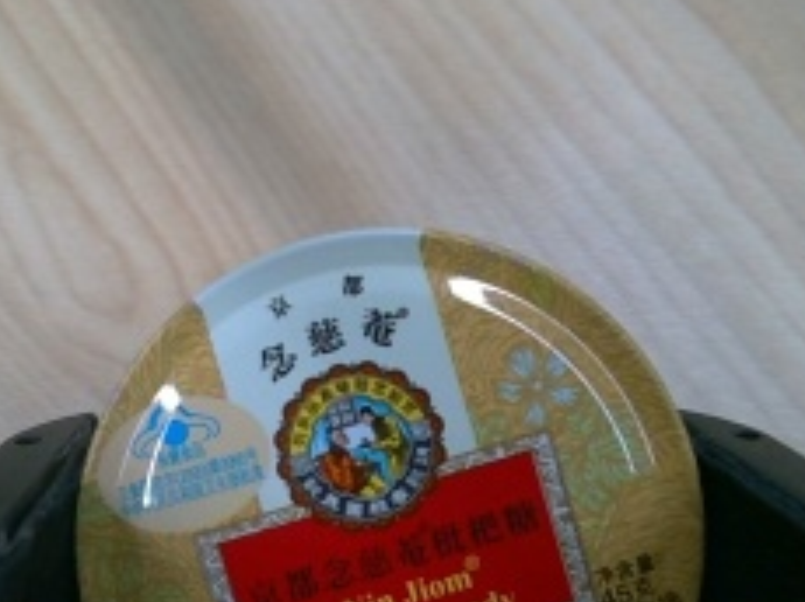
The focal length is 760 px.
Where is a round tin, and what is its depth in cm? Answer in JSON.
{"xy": [390, 505], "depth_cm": 7.8}
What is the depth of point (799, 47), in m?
0.120
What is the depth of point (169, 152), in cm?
11.6
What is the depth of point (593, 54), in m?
0.119
